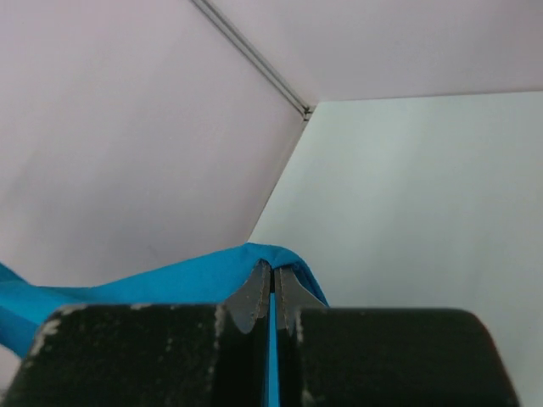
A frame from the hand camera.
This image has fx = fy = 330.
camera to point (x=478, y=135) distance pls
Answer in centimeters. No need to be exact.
It's 66 centimetres away.
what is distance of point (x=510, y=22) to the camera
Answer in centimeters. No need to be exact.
55 centimetres or so.
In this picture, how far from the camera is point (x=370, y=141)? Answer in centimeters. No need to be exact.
Maybe 83 centimetres.
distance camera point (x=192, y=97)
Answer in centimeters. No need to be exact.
It's 89 centimetres away.
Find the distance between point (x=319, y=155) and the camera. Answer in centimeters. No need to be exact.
Approximately 92 centimetres.
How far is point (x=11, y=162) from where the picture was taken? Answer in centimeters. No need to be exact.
67 centimetres from the camera.
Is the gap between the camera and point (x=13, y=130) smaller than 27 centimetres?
No.
